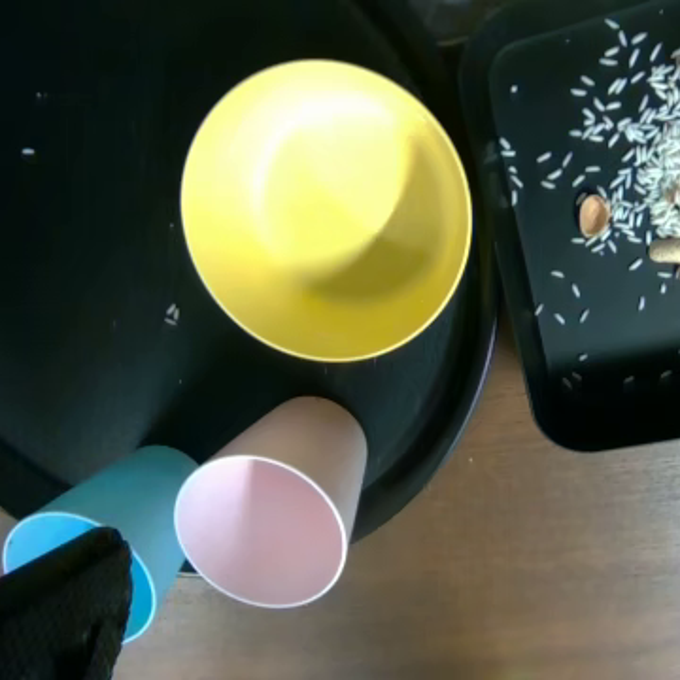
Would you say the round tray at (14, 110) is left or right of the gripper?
left
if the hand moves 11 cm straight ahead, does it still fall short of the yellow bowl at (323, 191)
yep
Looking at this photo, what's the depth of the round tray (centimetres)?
29.8
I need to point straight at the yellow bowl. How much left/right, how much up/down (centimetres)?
4.5 to the left, 1.5 up
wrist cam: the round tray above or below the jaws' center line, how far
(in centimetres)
4.9 up
